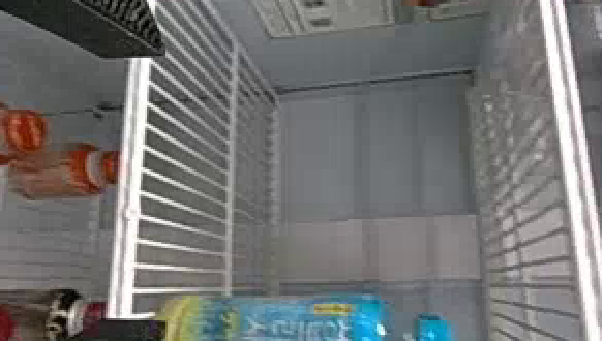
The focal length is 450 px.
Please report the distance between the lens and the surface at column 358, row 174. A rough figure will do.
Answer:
Approximately 64 cm.
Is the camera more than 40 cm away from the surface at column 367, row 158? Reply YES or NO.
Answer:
YES.
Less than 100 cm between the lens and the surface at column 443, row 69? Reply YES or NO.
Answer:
YES.
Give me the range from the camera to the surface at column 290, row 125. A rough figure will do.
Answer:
Approximately 67 cm.
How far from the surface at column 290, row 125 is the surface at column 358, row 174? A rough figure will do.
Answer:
Approximately 13 cm.
